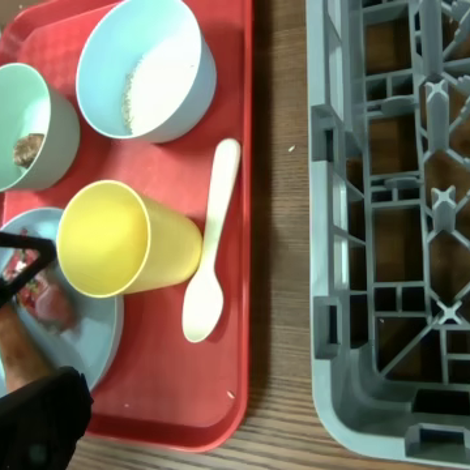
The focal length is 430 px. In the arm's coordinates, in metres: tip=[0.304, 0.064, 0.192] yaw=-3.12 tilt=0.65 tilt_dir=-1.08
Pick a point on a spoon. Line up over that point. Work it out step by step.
Spoon: pixel (203, 295)
Spot straight below the gripper: (383, 329)
Gap right in the image ≈ -0.134 m
Gap up in the image ≈ 0.021 m
Image right, in the arm's axes = (cos(yaw), sin(yaw)) = (cos(-3.12), sin(-3.12)) = (-1.000, -0.022)
Image up, in the arm's axes = (-sin(yaw), cos(yaw)) = (0.022, -1.000)
Move = gap right * image right + gap up * image up = -0.134 * (-1.000, -0.022) + 0.021 * (0.022, -1.000) = (0.134, -0.018) m
Target = tip + move = (0.304, 0.064) + (0.134, -0.018) = (0.438, 0.046) m
Distance to move = sqrt(0.134^2 + (-0.018)^2) = 0.135 m
Lined up before the move (within 0.02 m)? 0.135 >= 0.02, so no
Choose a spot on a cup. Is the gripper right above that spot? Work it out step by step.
Cup: pixel (127, 240)
Spot straight below the gripper: (383, 329)
Gap right in the image ≈ -0.185 m
Gap up in the image ≈ 0.062 m
Image right, in the arm's axes = (cos(yaw), sin(yaw)) = (cos(-3.12), sin(-3.12)) = (-1.000, -0.022)
Image up, in the arm's axes = (-sin(yaw), cos(yaw)) = (0.022, -1.000)
Move = gap right * image right + gap up * image up = -0.185 * (-1.000, -0.022) + 0.062 * (0.022, -1.000) = (0.186, -0.058) m
Target = tip + move = (0.304, 0.064) + (0.186, -0.058) = (0.490, 0.006) m
Distance to move = sqrt(0.186^2 + (-0.058)^2) = 0.195 m
Lined up (within 0.02 m)? 0.195 >= 0.02, so no
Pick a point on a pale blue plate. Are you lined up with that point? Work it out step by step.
Pale blue plate: pixel (81, 347)
Spot straight below the gripper: (383, 329)
Gap right in the image ≈ -0.258 m
Gap up in the image ≈ -0.024 m
Image right, in the arm's axes = (cos(yaw), sin(yaw)) = (cos(-3.12), sin(-3.12)) = (-1.000, -0.022)
Image up, in the arm's axes = (-sin(yaw), cos(yaw)) = (0.022, -1.000)
Move = gap right * image right + gap up * image up = -0.258 * (-1.000, -0.022) + (-0.024) * (0.022, -1.000) = (0.257, 0.030) m
Target = tip + move = (0.304, 0.064) + (0.257, 0.030) = (0.561, 0.094) m
Distance to move = sqrt(0.257^2 + 0.030^2) = 0.259 m
Lined up (within 0.02 m)? 0.259 >= 0.02, so no
